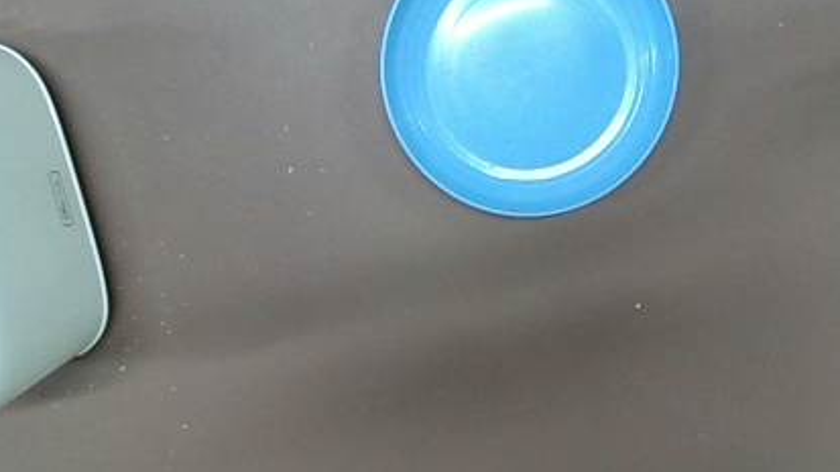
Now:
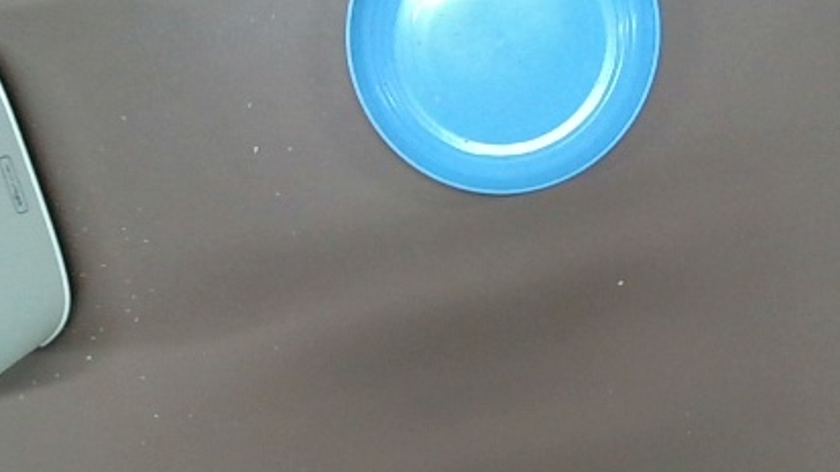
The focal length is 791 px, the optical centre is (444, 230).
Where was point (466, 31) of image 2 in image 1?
[494, 61]
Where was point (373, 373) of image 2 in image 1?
[396, 389]
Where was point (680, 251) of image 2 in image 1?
[696, 276]
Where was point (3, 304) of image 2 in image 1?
[48, 311]
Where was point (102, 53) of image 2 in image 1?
[148, 77]
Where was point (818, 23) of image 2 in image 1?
[830, 59]
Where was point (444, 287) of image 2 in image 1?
[467, 307]
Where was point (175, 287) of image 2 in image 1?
[209, 302]
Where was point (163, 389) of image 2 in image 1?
[193, 400]
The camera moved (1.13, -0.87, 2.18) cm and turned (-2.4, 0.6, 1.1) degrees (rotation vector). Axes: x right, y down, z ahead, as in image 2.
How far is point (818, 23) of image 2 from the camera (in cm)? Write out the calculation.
Same point in image 1: (830, 59)
Lens distortion: small
Without the rotation = (830, 59) rotated by (2.4, -0.6, -1.1) degrees = (820, 18)
Shift in y = 18 - 23 = -5 px, too small to triangulate
Depth ≈ 52.0 cm
